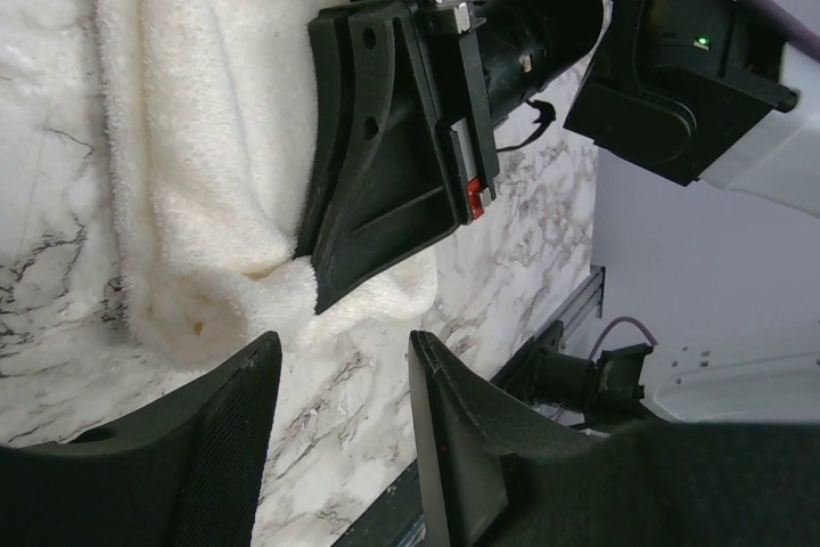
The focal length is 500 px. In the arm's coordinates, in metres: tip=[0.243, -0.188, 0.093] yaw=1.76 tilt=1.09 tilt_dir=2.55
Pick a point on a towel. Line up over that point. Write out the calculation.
Towel: at (207, 59)
Going straight down, the gripper lands at: (212, 309)
Gap right in the image: about 0.005 m
Gap up in the image: about 0.089 m
Image right, in the arm's axes = (cos(yaw), sin(yaw)) = (cos(1.76), sin(1.76)) = (-0.188, 0.982)
Image up, in the arm's axes = (-sin(yaw), cos(yaw)) = (-0.982, -0.188)
Move = gap right * image right + gap up * image up = 0.005 * (-0.188, 0.982) + 0.089 * (-0.982, -0.188) = (-0.088, -0.012) m
New position = tip + move = (0.243, -0.188) + (-0.088, -0.012) = (0.155, -0.200) m
Length of the move = sqrt((-0.088)^2 + (-0.012)^2) = 0.089 m
Lined up before moving (within 0.02 m)? 0.089 >= 0.02, so no
